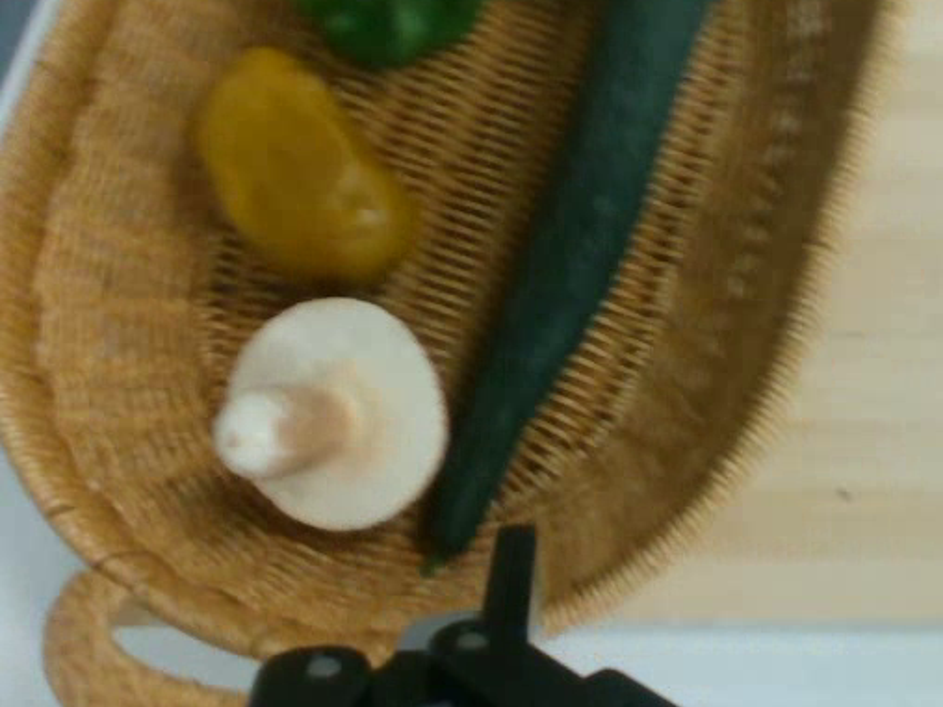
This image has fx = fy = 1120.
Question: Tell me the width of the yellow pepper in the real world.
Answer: Roughly 5.1 centimetres

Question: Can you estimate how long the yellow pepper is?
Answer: Roughly 8.3 centimetres

